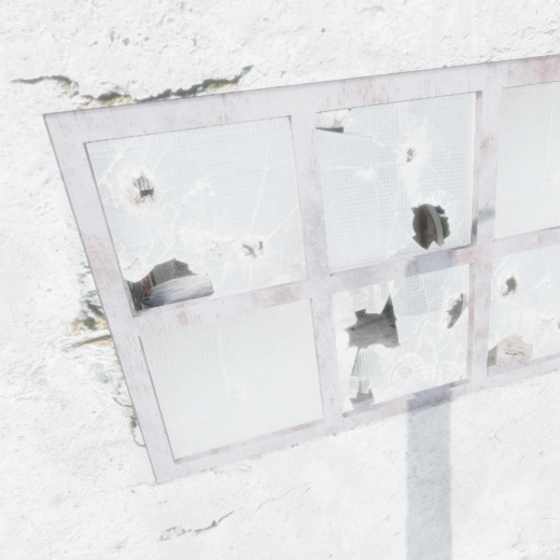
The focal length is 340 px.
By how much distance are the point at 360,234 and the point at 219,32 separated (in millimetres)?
8121

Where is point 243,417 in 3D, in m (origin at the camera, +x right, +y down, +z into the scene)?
(-0.73, 2.75, 6.92)

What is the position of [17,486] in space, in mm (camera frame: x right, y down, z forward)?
(-1733, 1360, 2219)

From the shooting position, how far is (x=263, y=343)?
31.8 ft

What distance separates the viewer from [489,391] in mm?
3039

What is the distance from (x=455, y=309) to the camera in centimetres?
1018

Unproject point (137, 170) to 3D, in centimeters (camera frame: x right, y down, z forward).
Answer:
(-489, -374, 1151)

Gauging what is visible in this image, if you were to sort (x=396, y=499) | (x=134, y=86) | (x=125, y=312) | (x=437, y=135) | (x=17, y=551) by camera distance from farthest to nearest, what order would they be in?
(x=437, y=135), (x=396, y=499), (x=17, y=551), (x=125, y=312), (x=134, y=86)

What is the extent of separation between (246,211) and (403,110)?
36.8 feet

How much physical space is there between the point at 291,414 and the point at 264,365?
6.34 feet

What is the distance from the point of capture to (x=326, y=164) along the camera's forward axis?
328 inches

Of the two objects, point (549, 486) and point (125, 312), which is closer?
point (125, 312)

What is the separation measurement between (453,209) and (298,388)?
11.9 meters

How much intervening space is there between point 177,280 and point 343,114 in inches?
626

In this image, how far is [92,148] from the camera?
632 centimetres

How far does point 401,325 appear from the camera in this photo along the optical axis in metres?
9.33

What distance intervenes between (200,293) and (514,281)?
397 inches

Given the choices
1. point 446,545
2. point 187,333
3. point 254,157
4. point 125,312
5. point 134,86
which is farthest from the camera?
point 254,157

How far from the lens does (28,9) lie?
157 cm

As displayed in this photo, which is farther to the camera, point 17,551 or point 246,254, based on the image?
point 246,254

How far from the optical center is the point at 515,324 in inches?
354

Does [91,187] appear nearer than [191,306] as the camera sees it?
Yes

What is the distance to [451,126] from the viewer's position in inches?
861
